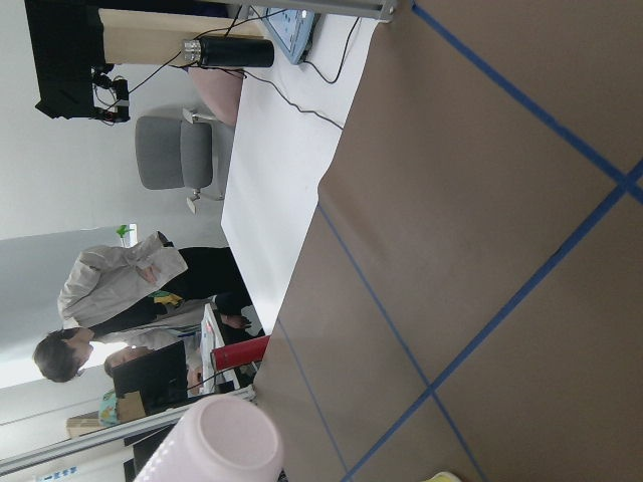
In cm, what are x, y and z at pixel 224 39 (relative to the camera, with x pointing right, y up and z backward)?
(-24.7, 50.3, -116.8)

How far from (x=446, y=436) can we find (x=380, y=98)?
49.4 centimetres

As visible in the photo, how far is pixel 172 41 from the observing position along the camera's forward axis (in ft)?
3.813

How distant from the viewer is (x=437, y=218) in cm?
60.8

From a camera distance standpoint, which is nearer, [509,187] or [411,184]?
[509,187]

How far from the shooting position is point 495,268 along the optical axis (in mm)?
537

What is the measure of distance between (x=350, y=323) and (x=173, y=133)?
2.288 metres

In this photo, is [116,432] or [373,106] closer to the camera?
[373,106]

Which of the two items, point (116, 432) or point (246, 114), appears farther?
point (246, 114)

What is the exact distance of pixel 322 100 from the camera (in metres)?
1.031

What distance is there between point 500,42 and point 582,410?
0.386m

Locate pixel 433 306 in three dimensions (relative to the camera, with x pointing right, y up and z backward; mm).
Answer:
(153, -93, -643)

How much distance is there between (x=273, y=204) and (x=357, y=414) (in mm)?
679

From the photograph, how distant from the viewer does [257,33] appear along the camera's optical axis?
124.3 centimetres

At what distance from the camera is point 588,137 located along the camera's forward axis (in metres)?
0.420

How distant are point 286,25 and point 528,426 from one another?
0.939 metres

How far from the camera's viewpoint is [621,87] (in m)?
0.390

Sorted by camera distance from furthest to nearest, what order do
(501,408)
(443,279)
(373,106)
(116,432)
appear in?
(116,432)
(373,106)
(443,279)
(501,408)

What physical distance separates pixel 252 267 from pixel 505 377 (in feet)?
3.780

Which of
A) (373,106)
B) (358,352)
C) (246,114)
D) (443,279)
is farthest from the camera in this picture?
(246,114)

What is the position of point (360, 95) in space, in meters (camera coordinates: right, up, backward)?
(0.058, 0.222, -0.719)

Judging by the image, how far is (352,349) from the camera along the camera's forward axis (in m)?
0.861

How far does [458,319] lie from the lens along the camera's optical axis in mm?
602
